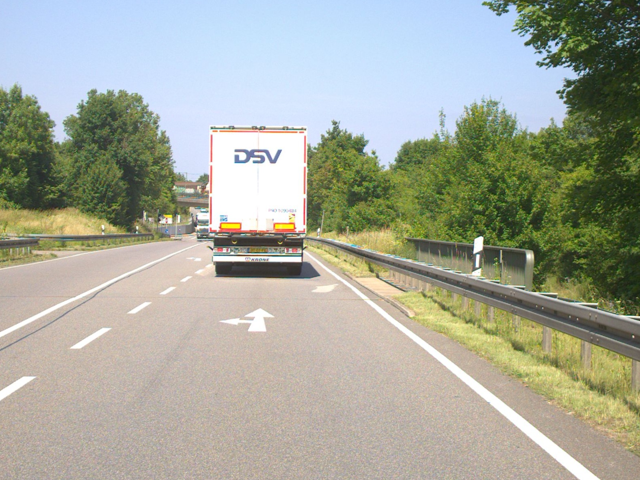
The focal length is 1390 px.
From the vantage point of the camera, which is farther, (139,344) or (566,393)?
(139,344)

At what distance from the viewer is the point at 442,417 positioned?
420 inches

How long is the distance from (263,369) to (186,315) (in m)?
7.59

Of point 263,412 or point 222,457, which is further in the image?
point 263,412

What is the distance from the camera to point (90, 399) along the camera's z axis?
1145 centimetres

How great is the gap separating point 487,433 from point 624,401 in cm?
195

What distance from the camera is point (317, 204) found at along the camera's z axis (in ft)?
117

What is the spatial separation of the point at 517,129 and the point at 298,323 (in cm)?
2835

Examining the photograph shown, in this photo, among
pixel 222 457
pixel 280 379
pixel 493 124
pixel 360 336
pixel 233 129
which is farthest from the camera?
pixel 493 124

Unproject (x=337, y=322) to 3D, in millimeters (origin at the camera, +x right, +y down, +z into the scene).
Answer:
(261, 1213, 20565)

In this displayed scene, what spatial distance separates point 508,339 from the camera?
17089mm

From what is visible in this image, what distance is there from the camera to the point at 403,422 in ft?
33.9

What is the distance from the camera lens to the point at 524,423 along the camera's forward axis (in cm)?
1041

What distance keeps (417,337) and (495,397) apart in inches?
236

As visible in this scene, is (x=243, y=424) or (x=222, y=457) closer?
(x=222, y=457)

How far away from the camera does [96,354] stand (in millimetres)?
15131

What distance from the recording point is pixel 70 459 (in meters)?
8.66

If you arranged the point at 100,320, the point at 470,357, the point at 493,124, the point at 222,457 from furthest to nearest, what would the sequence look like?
the point at 493,124, the point at 100,320, the point at 470,357, the point at 222,457

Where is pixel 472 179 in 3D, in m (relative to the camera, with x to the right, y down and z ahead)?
(6.03, -2.39, 55.12)

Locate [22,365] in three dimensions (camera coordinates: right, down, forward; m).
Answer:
(-3.00, 1.26, 13.94)

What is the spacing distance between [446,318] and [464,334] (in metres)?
2.26

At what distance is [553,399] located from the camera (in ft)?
39.0

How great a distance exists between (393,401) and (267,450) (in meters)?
2.85
